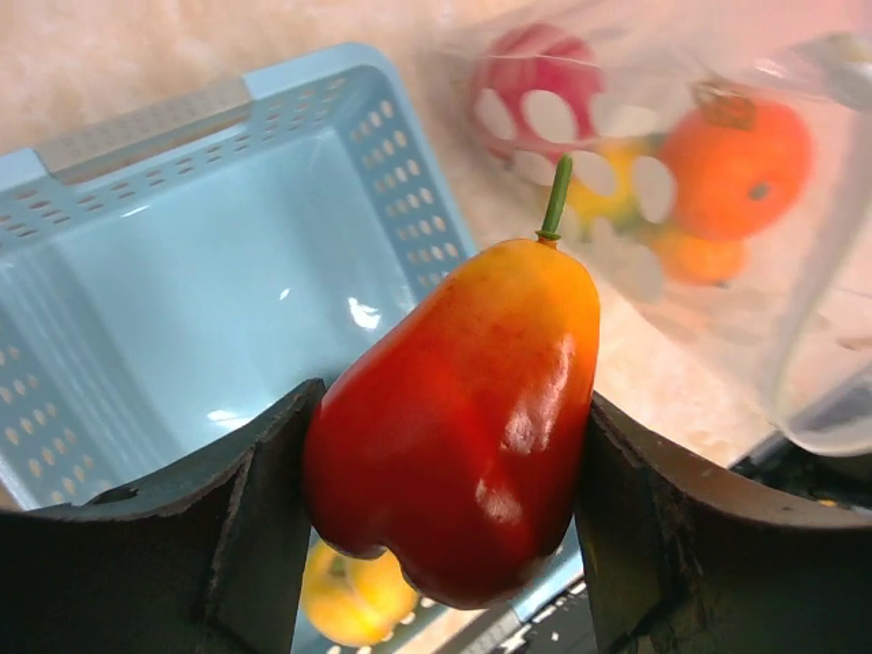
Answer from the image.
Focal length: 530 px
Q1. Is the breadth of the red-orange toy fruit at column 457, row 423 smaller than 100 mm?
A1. yes

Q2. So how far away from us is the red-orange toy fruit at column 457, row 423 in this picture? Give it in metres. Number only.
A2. 0.100

